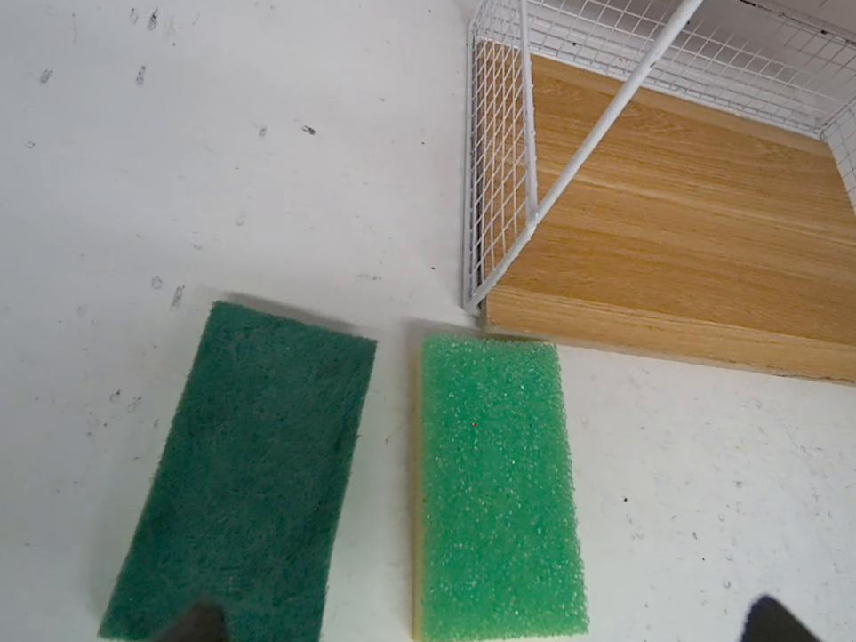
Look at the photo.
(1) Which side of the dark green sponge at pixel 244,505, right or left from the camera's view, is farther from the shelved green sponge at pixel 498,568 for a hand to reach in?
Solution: Left
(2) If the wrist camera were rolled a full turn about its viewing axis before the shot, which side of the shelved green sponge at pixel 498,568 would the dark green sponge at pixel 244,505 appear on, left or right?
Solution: Left
